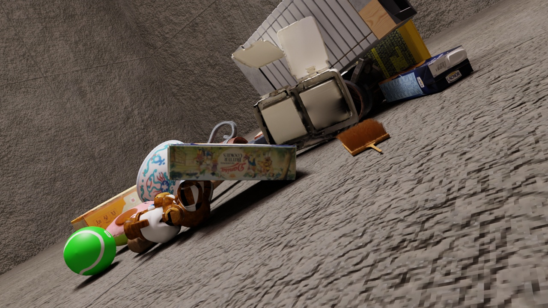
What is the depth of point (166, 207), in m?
0.455
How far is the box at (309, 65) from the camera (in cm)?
60.3
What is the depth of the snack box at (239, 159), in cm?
50.1
